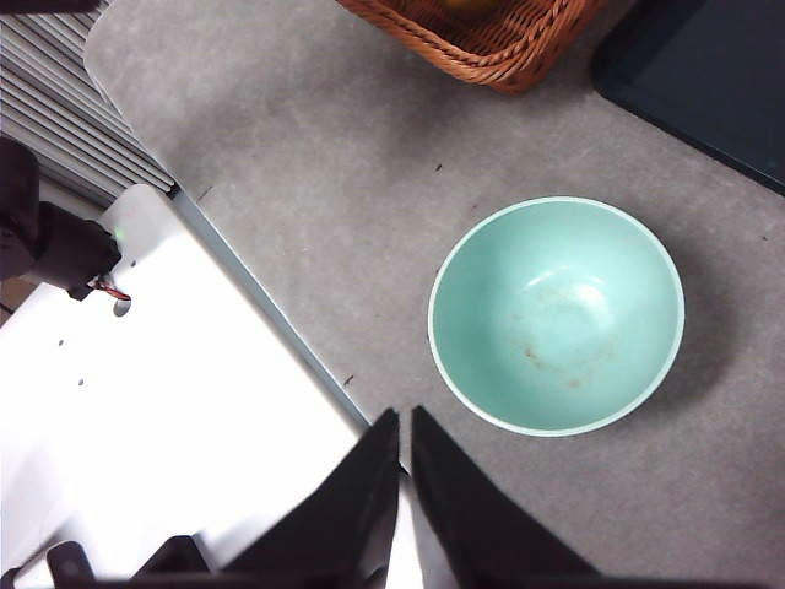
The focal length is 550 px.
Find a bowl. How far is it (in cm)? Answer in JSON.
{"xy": [557, 306], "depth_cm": 31.9}
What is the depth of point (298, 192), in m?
0.43
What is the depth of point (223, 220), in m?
0.45
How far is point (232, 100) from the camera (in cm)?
49.6
